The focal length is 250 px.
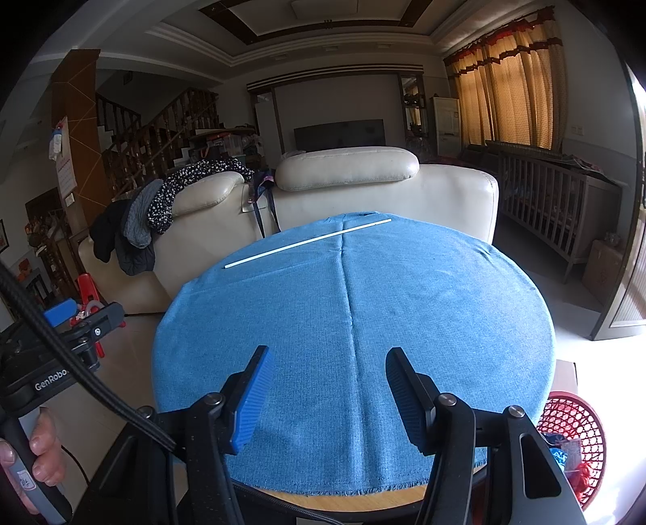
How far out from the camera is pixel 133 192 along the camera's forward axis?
1920mm

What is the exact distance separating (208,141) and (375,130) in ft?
9.641

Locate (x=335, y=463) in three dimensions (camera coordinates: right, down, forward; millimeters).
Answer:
(9, 198, 223)

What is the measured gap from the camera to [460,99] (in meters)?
3.027

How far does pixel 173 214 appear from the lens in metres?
0.902

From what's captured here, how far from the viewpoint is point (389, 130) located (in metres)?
3.932

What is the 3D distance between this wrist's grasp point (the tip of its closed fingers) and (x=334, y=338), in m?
0.271

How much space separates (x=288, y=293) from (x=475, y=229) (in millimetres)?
782

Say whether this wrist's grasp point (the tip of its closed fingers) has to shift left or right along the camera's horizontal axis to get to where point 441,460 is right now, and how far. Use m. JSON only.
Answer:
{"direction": "right", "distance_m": 0.030}

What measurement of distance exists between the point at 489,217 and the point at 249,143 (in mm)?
3874

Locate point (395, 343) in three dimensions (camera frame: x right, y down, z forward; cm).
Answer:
(10.7, 9.1, 36.9)

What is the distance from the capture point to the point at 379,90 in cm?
353.1

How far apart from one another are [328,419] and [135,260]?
1.229 meters

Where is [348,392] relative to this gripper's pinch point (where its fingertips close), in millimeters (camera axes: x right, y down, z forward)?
(27, 107, 177)

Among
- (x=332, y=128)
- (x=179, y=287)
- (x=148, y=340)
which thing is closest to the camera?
(x=179, y=287)

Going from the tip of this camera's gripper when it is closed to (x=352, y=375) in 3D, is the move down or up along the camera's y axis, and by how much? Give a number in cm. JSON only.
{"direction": "down", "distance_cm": 9.1}

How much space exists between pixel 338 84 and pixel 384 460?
5129 mm

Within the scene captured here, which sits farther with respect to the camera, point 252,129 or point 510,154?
point 252,129

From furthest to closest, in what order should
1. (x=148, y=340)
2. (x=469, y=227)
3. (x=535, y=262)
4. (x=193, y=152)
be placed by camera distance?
1. (x=193, y=152)
2. (x=535, y=262)
3. (x=148, y=340)
4. (x=469, y=227)

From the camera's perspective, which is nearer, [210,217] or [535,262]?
[210,217]

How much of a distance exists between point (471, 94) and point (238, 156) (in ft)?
12.773

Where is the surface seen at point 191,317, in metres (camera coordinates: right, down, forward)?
(-0.302, 0.074, 0.490)

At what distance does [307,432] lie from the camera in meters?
0.262

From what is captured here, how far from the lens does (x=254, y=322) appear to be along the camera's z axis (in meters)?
0.455

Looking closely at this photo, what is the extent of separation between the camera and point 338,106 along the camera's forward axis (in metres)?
3.769

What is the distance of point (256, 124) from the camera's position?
12.976 ft

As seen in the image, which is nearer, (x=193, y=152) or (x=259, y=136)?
(x=193, y=152)
